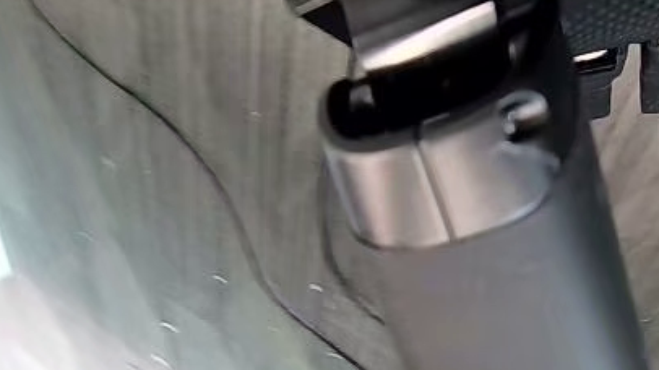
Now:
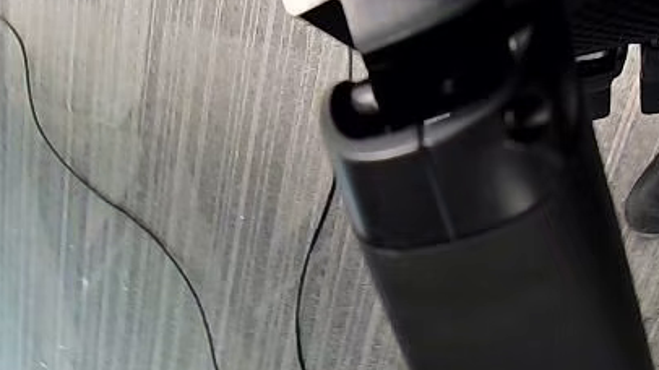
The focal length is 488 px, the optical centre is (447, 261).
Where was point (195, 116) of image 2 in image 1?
out of view
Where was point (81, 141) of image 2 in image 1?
[72, 11]
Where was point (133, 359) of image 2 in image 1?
[170, 238]
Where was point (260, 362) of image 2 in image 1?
[290, 252]
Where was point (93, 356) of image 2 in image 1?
[131, 232]
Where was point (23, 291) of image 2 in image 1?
[49, 167]
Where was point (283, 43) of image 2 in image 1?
out of view
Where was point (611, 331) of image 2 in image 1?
on the gripper
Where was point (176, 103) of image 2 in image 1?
out of view
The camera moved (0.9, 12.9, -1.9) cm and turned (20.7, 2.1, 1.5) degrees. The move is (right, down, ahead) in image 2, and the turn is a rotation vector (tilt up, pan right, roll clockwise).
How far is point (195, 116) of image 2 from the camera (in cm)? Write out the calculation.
In image 1: out of view, so can't triangulate
Estimated depth ≈ 78.5 cm
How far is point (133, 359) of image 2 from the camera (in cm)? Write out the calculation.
In image 1: (170, 238)
Lens distortion: small
With the camera's turn undone = (170, 238) rotated by (-20.7, -2.1, -1.5) degrees = (132, 430)
Parallax in y = 430 - 359 = 71 px
Pixels from centre = 430 - 261 = 169 px
Depth = (focal length * move down - pixels from centre * move ahead) / parallax = (488 * 12.9 - 169 * (-1.9)) / 71 = (6295.2 - (-321.1)) / 71 = 6616.3 / 71 = 93.2 cm
